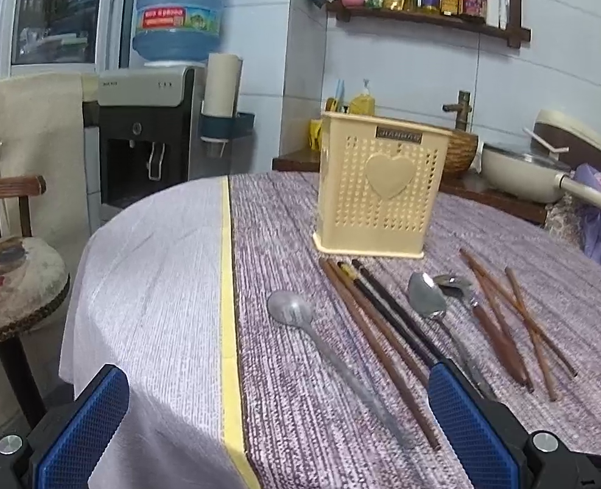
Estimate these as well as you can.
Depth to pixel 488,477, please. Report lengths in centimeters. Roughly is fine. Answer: 7 centimeters
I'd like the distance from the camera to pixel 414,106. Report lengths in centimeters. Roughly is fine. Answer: 129 centimeters
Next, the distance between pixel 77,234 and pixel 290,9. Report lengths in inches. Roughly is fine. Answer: 36 inches
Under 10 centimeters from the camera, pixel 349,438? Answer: nope
